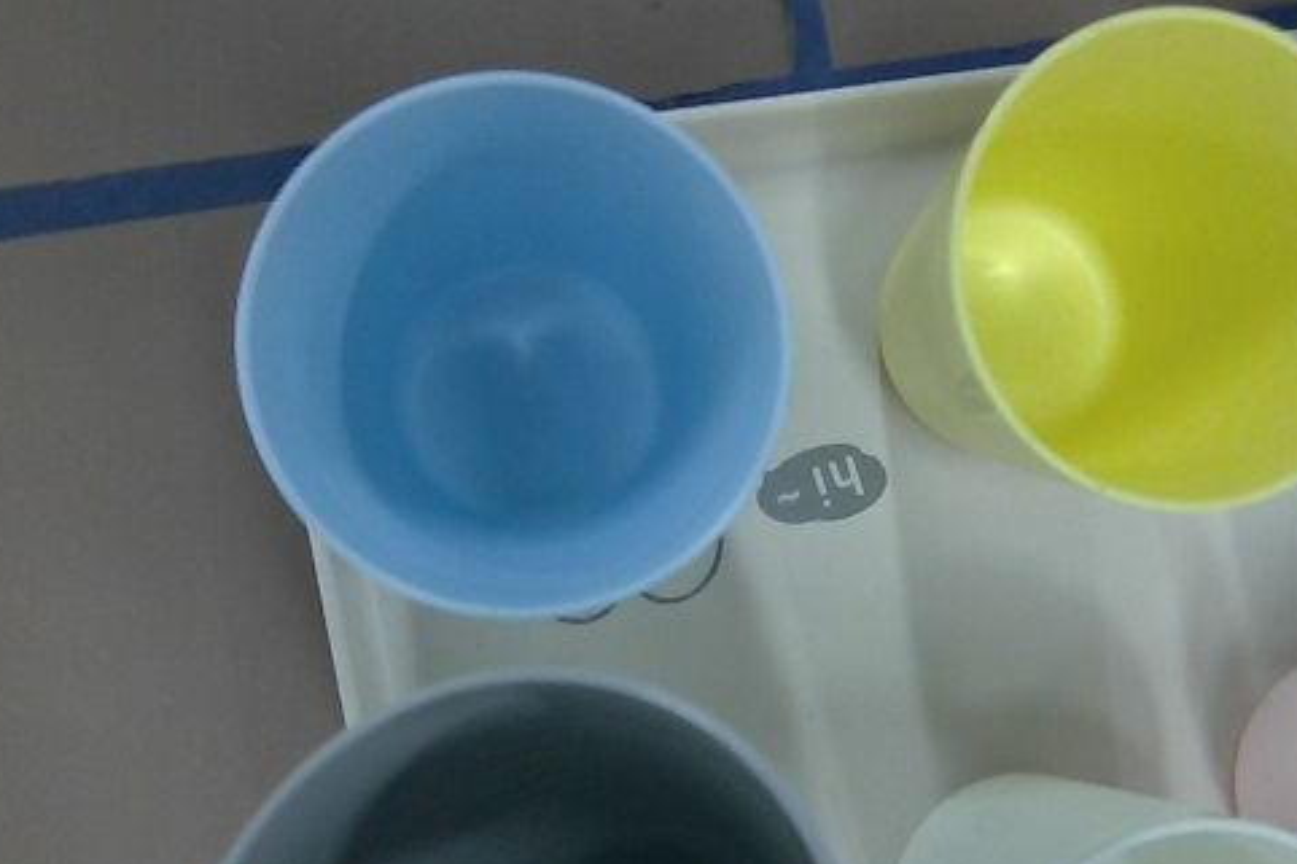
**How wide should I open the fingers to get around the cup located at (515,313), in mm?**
About 75 millimeters.

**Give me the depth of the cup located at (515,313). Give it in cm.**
About 24.9 centimeters.

